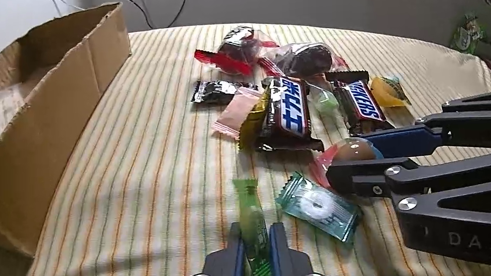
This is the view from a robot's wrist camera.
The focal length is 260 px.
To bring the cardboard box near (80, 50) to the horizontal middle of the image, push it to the right.
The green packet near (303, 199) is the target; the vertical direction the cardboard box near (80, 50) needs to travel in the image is down.
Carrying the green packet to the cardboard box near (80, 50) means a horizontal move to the left in the frame.
